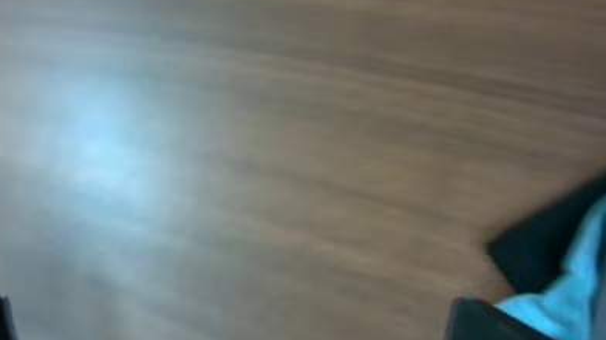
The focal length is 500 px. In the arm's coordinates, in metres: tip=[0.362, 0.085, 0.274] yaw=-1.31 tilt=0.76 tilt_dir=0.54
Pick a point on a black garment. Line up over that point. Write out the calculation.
Black garment: at (560, 231)
Going straight down, the gripper lands at: (330, 297)
Gap right in the image: about 0.148 m
Gap up in the image: about 0.042 m
Image right, in the arm's axes = (cos(yaw), sin(yaw)) = (cos(-1.31), sin(-1.31)) = (0.258, -0.966)
Image up, in the arm's axes = (-sin(yaw), cos(yaw)) = (0.966, 0.258)
Move = gap right * image right + gap up * image up = 0.148 * (0.258, -0.966) + 0.042 * (0.966, 0.258) = (0.079, -0.132) m
Goal = tip + move = (0.362, 0.085) + (0.079, -0.132) = (0.441, -0.047) m
Distance to move = sqrt(0.079^2 + (-0.132)^2) = 0.154 m
Lined up to begin with (within 0.02 m)? 0.154 >= 0.02, so no
